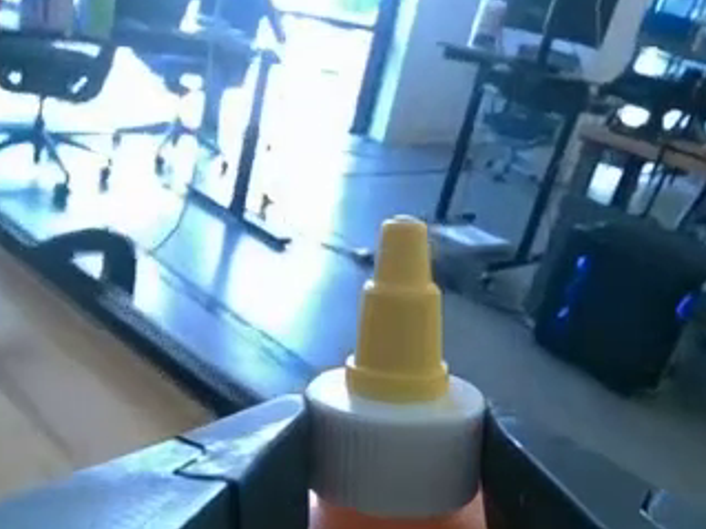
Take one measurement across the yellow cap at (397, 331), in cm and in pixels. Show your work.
Actual size ≈ 2.6 cm
Edge pixels: (397, 218), (397, 401)
Apparent size = 401 − 218 = 183 px
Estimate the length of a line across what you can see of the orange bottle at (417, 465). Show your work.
Actual size ≈ 2.3 cm
Edge pixels: (312, 457), (477, 470)
Apparent size = √((477 − 312)² + (470 − 457)²) = 166 px
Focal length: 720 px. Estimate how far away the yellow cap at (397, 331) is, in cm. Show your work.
Depth = focal length × actual size ÷ apparent size = 720 × 2.6 ÷ 183 = 10.2 cm
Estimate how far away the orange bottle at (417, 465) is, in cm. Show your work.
Depth = focal length × actual size ÷ apparent size = 720 × 2.3 ÷ 166 = 10.0 cm
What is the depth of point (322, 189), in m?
4.030
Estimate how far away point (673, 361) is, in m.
2.831
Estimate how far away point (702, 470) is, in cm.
225.1
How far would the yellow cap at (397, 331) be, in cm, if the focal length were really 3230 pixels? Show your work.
Depth = focal length × actual size ÷ apparent size = 3230 × 2.6 ÷ 183 = 45.9 cm
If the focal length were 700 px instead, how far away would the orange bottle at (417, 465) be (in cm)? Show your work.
Depth = focal length × actual size ÷ apparent size = 700 × 2.3 ÷ 166 = 9.7 cm
